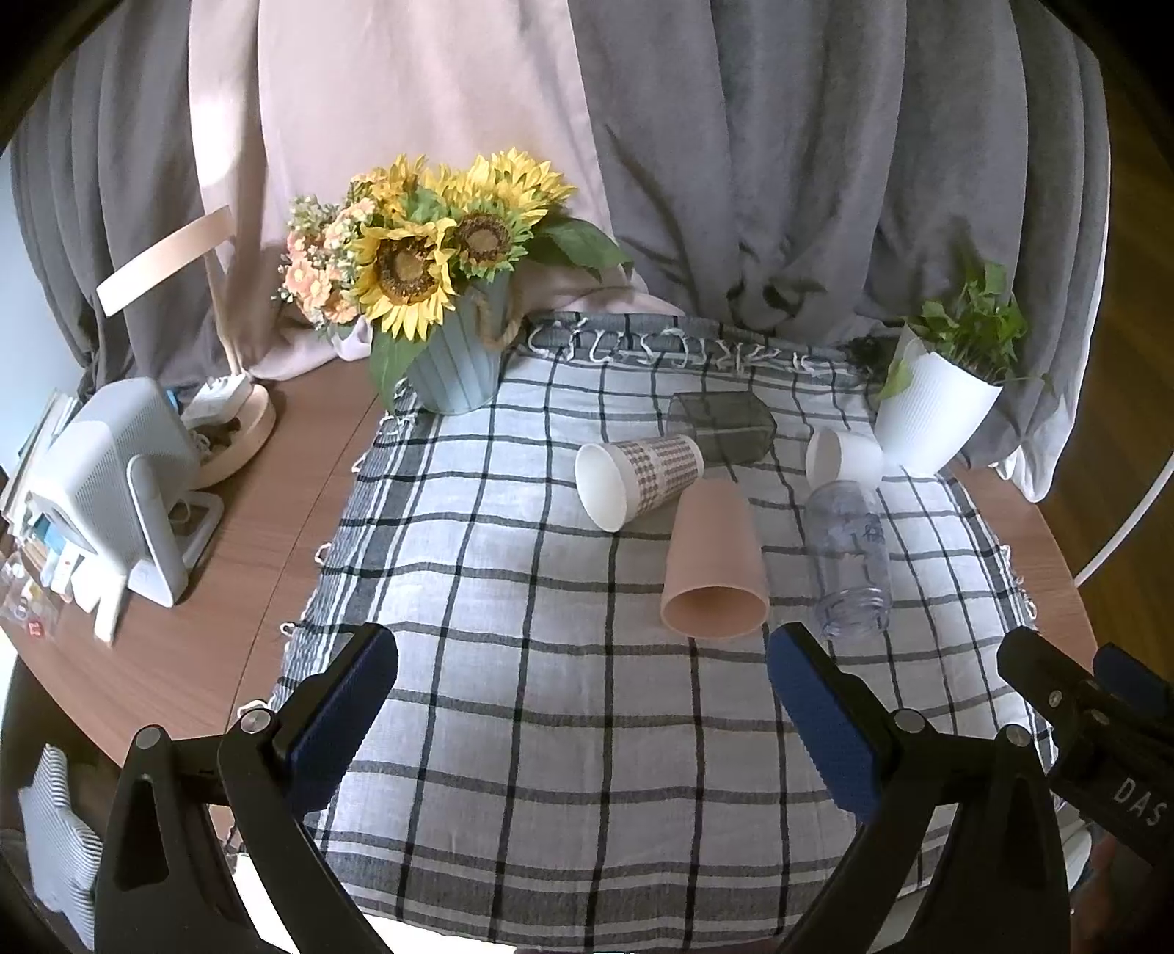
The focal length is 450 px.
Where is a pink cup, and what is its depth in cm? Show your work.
Location: (711, 518)
Edge pixels: (715, 480), (715, 638)
Apparent size = 638 - 480 = 158 px
True size ≈ 12.0 cm
Distance from the camera = focal length × true size / apparent size = 450 × 12.0 / 158 = 34.2 cm
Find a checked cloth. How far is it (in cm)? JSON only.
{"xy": [564, 773], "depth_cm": 24.6}
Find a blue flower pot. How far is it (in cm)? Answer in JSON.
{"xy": [454, 376], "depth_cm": 43.3}
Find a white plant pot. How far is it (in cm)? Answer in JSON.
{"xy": [927, 422], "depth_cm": 38.3}
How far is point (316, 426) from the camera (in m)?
0.474
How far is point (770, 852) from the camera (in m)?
0.202
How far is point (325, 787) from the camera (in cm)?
6.2
